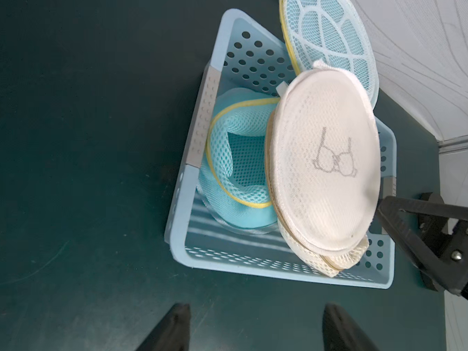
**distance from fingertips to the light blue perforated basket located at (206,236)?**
About 16.8 cm

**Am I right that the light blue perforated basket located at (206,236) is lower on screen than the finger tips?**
No

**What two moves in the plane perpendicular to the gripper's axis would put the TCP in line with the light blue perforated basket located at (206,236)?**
5.4 cm left and 7.3 cm down

